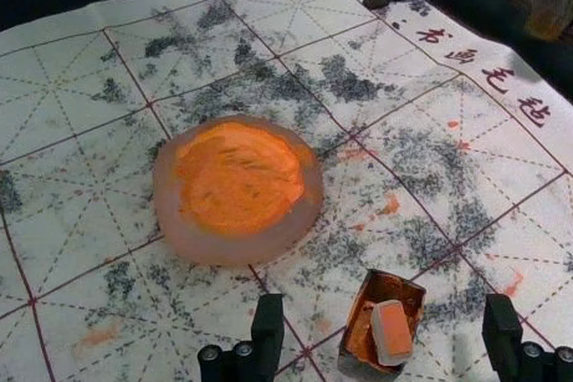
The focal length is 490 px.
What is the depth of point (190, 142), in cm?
29.3
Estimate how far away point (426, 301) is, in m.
0.251
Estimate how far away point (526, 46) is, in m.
0.391
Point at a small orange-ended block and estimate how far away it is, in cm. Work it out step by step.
Pixel: (390, 325)
Endpoints: (373, 337), (408, 329)
Span in pixels = sqrt((408 - 373)^2 + (337 - 329)^2) = 36 px
True span ≈ 1.3 cm
Depth = focal length * true span / span in pixels = 490 * 1.3 / 36 = 17.7 cm
